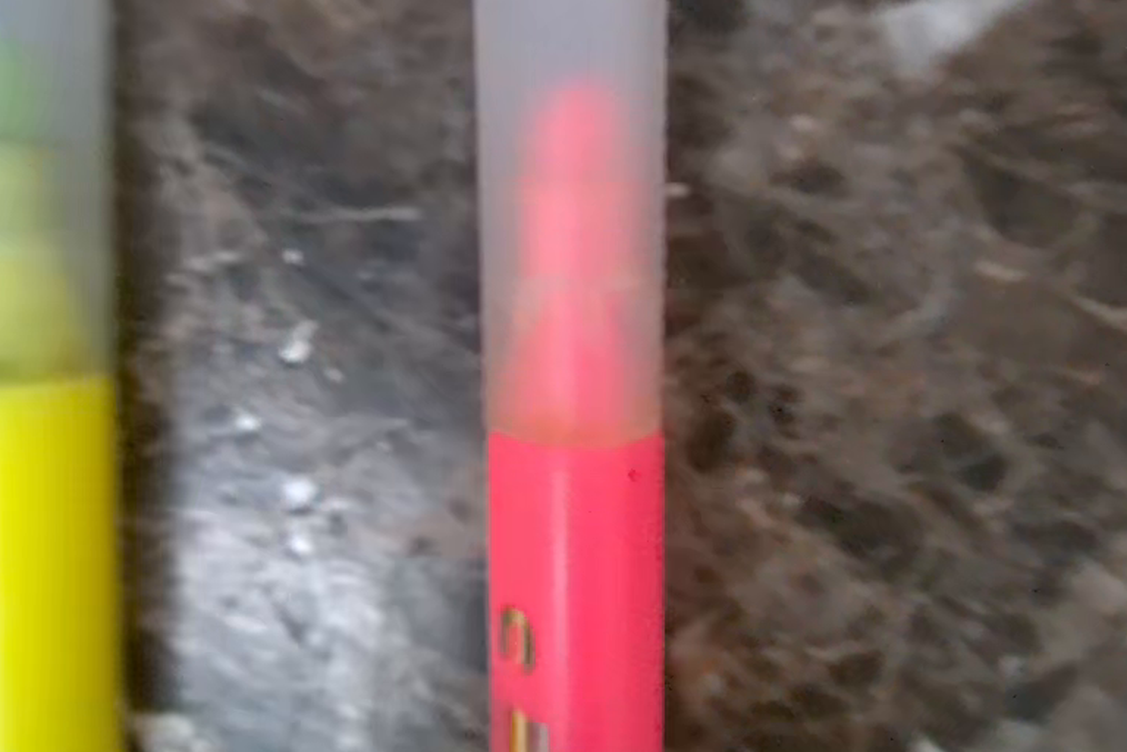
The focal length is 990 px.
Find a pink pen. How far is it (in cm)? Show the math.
Position in the image: (558, 611)
Endpoints: (489, 586), (662, 586)
Span in the image = 662 - 489 = 173 px
Physical span ≈ 1.4 cm
Depth = focal length * physical span / span in the image = 990 * 1.4 / 173 = 8.0 cm
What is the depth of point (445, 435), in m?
0.09
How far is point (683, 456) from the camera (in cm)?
9.1
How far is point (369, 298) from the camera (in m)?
0.09
